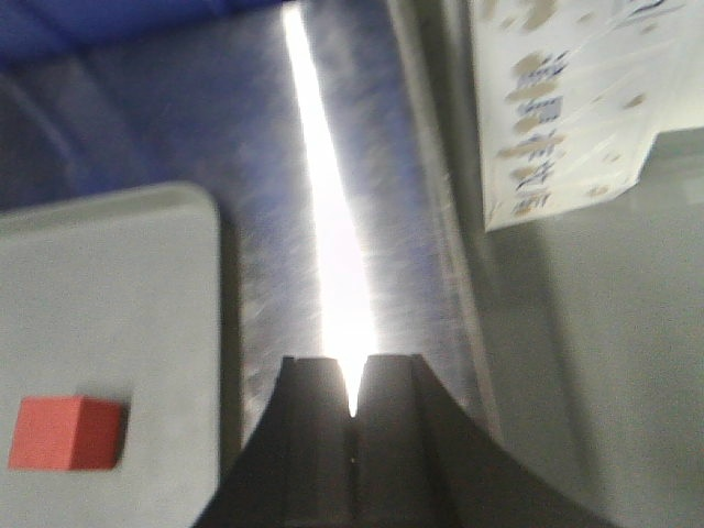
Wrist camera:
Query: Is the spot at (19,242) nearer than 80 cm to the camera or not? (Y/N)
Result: Y.
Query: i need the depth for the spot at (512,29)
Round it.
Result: About 70 cm.
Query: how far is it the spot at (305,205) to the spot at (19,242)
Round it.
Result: Roughly 20 cm.
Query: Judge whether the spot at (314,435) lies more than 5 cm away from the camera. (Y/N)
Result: Y.
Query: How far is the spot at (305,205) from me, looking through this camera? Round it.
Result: I'd say 34 cm.
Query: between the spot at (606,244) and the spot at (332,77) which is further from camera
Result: The spot at (606,244) is more distant.
